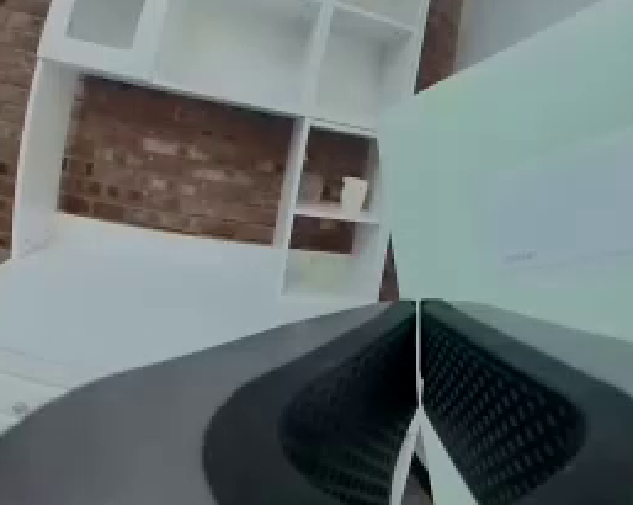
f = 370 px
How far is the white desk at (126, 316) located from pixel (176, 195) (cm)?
The distance is about 41.7 centimeters.

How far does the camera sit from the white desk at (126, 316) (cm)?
124.6 centimeters.

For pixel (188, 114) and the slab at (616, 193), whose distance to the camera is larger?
Pixel (188, 114) is deeper.

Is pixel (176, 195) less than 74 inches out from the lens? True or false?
true

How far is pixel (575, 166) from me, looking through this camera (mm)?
150 millimeters, roughly.

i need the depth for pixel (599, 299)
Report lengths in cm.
Looks like 15.0 centimeters.

